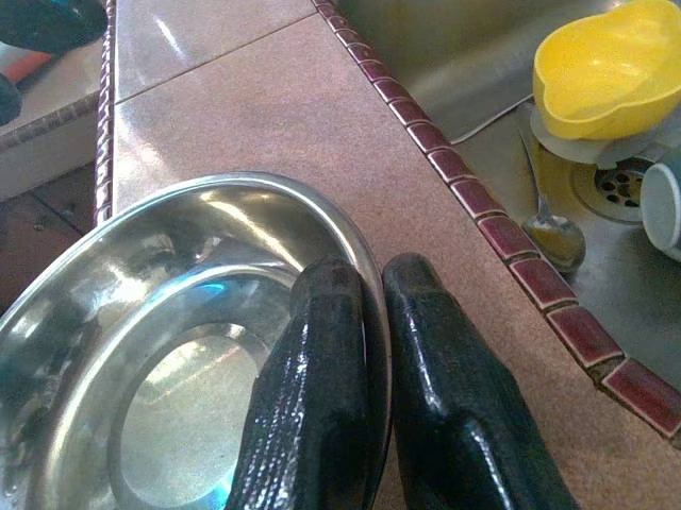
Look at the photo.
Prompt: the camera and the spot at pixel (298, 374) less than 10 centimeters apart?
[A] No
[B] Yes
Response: B

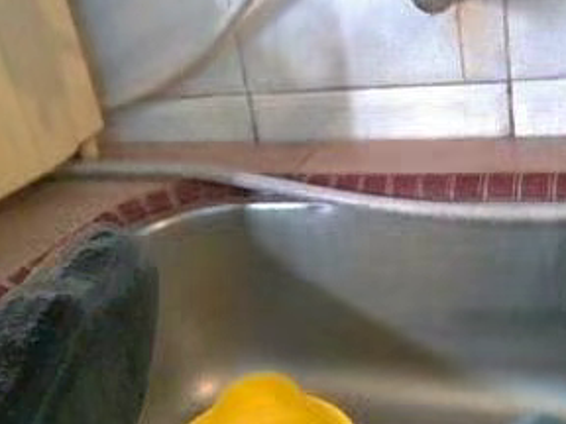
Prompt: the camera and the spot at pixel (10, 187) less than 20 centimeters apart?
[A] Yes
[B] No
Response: B

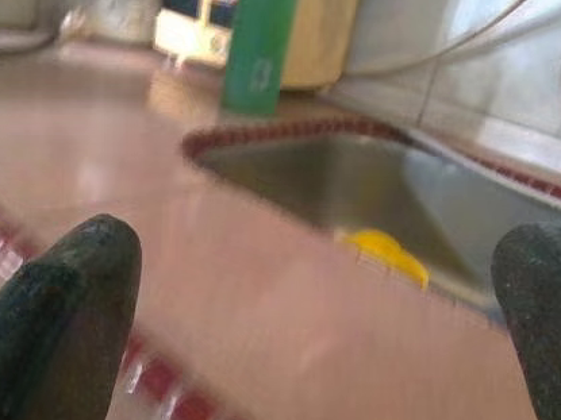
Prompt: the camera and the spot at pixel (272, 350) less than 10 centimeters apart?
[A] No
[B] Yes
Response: A

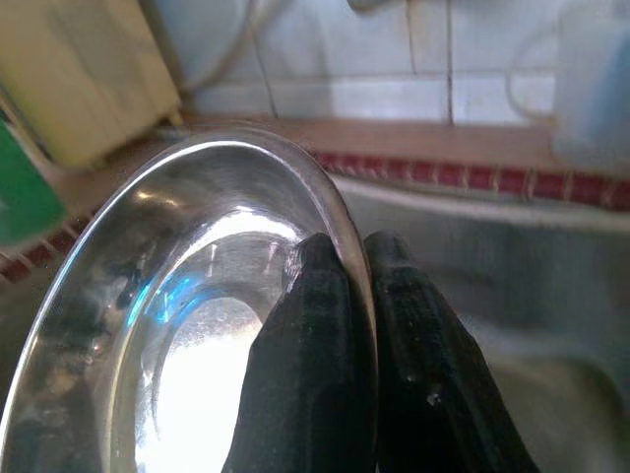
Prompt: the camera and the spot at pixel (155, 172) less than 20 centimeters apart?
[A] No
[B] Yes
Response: B

